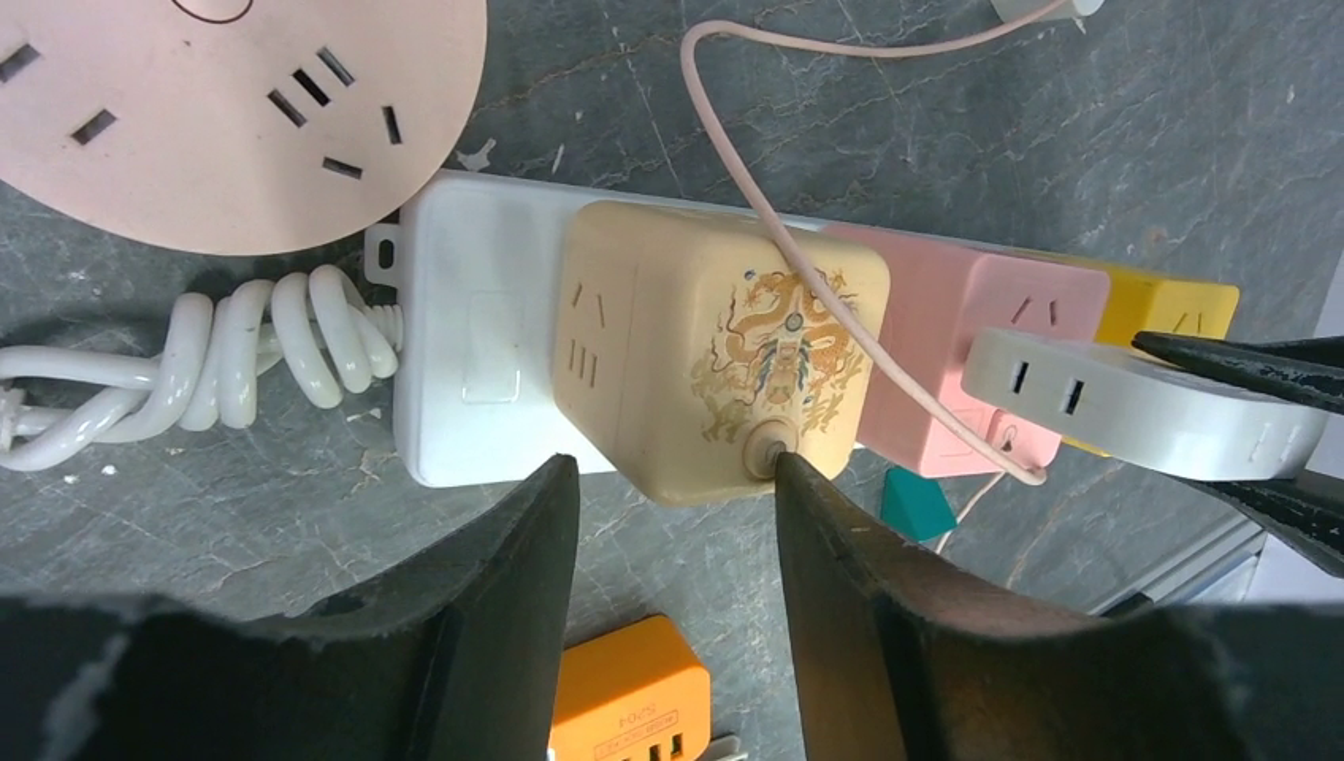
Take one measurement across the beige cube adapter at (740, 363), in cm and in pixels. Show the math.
True size ≈ 7.2 cm
Edges: (557, 344), (867, 377)
Size in the image = sqrt((867 - 557)^2 + (377 - 344)^2) = 312 px
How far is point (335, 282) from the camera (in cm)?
15.1
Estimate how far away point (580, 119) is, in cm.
19.2
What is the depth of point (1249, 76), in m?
0.353
